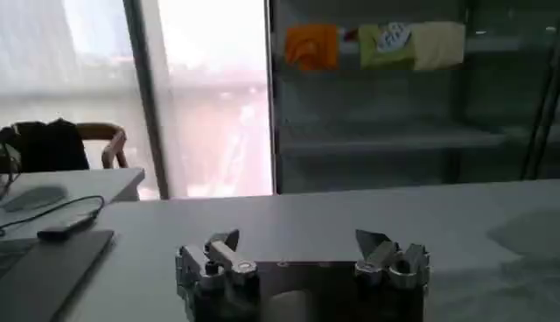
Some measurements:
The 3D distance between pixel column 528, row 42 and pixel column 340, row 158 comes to 2.8 feet.
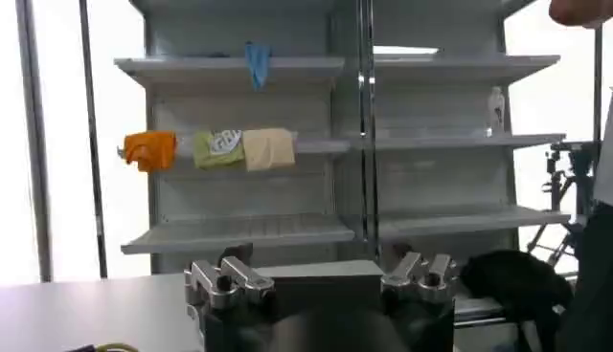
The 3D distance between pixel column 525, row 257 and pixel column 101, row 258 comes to 5.5 feet.
